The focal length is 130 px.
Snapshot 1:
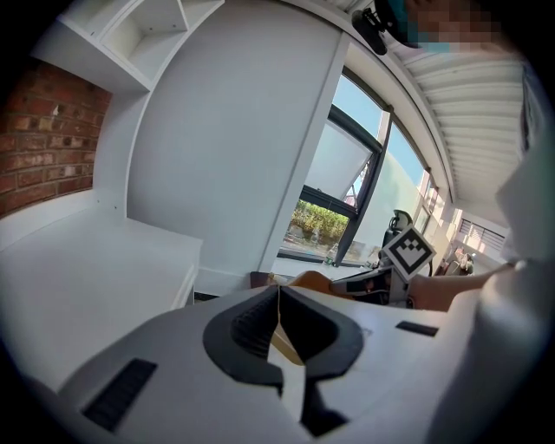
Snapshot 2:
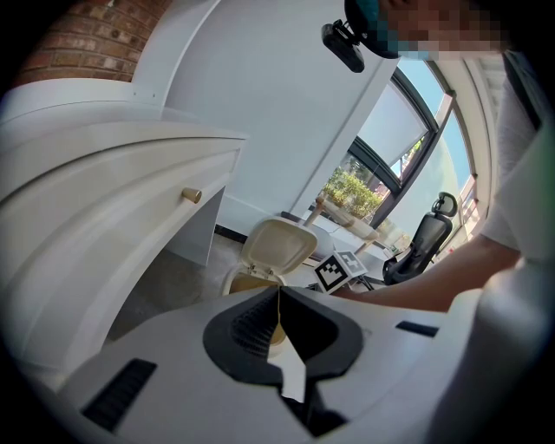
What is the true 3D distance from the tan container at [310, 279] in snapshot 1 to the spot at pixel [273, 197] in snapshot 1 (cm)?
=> 62.5 centimetres
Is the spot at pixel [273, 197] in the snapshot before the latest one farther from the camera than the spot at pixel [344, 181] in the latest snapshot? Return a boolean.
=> False
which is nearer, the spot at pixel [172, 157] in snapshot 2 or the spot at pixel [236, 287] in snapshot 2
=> The spot at pixel [172, 157] in snapshot 2
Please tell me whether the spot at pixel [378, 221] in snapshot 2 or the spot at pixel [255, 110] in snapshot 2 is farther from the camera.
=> The spot at pixel [378, 221] in snapshot 2
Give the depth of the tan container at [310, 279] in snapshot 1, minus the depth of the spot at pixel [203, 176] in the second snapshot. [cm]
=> 5.2 centimetres
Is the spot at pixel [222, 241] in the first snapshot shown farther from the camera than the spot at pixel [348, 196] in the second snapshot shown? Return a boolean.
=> False
